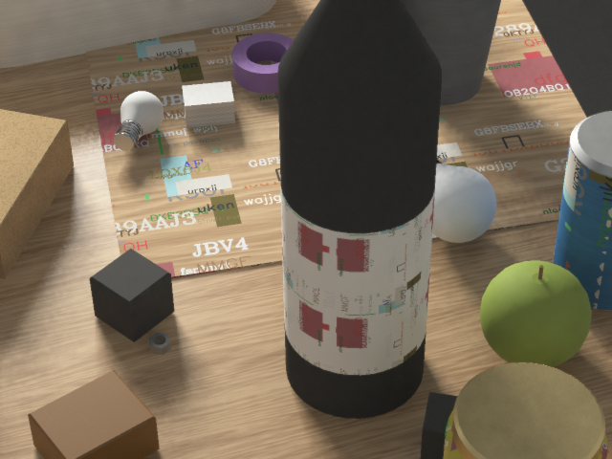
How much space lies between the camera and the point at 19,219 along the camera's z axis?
1042 millimetres

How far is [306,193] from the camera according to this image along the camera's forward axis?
83.3cm

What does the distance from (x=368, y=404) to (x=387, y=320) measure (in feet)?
0.232

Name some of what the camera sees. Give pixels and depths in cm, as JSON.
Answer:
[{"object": "block", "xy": [208, 104], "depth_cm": 114.2}]

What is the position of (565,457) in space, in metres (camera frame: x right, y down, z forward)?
(0.135, 0.119, 0.797)

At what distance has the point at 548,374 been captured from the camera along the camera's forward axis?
840mm

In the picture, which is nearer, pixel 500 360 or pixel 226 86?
pixel 500 360

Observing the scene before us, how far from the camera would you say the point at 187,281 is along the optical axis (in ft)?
3.391

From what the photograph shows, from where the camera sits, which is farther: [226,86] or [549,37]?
[549,37]

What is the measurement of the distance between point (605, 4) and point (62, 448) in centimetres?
215.4

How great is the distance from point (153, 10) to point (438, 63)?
0.457 metres

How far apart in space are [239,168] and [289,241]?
25.1 cm

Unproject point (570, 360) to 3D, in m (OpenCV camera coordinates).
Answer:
(0.169, 0.083, 0.977)

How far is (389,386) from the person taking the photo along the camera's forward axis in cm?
93.0

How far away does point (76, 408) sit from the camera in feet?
2.985

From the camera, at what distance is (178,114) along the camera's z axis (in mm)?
1166

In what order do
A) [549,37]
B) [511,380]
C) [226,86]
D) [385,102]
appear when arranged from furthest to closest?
[549,37]
[226,86]
[511,380]
[385,102]

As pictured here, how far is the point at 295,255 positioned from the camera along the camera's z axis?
87.4 centimetres
